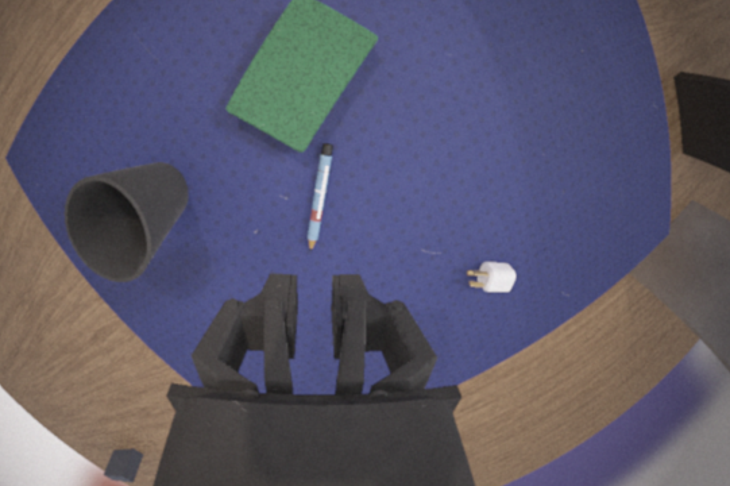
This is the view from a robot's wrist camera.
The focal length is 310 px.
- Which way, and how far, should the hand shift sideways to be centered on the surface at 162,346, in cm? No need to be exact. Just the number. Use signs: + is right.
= -20
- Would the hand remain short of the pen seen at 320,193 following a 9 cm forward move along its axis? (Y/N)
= Y
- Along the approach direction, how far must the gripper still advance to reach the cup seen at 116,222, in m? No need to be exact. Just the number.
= 0.09
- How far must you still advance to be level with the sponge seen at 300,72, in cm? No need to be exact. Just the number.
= 11
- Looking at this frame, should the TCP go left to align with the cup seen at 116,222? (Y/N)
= Y
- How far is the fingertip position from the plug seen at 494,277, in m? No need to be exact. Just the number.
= 0.21
